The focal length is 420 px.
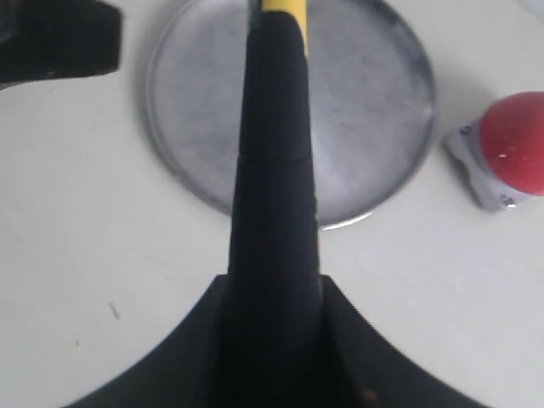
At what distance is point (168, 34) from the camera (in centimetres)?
38.6

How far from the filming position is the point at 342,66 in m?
0.399

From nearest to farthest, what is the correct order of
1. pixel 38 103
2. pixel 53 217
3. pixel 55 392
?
pixel 55 392 → pixel 53 217 → pixel 38 103

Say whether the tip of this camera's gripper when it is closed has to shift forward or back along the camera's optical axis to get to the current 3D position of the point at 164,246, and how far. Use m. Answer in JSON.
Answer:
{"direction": "forward", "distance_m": 0.213}

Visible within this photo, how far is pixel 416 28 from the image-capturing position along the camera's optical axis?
42.5 cm

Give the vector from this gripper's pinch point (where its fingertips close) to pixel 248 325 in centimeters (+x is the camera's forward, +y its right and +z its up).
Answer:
(-3.9, -0.6, 0.7)

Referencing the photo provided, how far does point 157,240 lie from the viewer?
1.096ft

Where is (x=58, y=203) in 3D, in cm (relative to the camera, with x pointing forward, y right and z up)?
(33.5, -16.8, -1.2)

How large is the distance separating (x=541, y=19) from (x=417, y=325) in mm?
350

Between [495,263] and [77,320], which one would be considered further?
[495,263]

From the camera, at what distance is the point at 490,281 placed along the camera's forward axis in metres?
0.354

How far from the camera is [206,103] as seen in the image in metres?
0.373

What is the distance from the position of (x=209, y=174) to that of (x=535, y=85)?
0.333 metres

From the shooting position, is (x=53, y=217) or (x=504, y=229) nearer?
(x=53, y=217)

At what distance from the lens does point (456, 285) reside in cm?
35.0

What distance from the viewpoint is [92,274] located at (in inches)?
12.68

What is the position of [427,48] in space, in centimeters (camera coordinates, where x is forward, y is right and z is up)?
(41.8, 15.5, 13.8)

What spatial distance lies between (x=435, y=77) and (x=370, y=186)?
0.453 feet

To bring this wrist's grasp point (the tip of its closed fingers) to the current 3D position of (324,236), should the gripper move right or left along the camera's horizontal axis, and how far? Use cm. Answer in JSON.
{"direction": "right", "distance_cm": 4.3}

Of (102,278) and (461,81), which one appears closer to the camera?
(102,278)

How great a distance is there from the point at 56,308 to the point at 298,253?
289 mm

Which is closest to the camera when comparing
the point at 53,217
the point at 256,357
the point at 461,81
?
the point at 256,357

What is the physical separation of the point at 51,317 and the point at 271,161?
28.7cm

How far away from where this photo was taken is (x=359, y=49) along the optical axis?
40.6 centimetres

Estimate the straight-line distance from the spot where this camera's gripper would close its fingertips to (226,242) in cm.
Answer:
22.3

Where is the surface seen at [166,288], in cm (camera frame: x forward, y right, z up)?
(32.4, -8.1, -7.8)

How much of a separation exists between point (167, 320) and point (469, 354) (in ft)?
0.779
